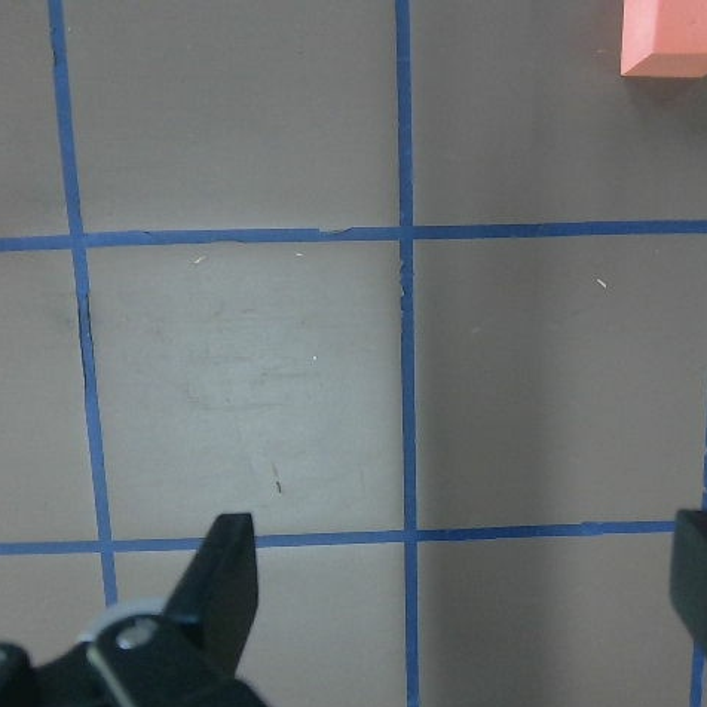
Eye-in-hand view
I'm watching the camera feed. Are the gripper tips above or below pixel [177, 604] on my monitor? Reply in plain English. In the photo, the gripper tips are above pixel [177, 604].
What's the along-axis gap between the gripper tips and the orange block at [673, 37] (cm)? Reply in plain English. 32.8 cm forward.
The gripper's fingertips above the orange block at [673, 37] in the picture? No.
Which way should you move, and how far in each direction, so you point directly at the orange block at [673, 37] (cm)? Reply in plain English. Roughly 14.7 cm right and 17.7 cm up.
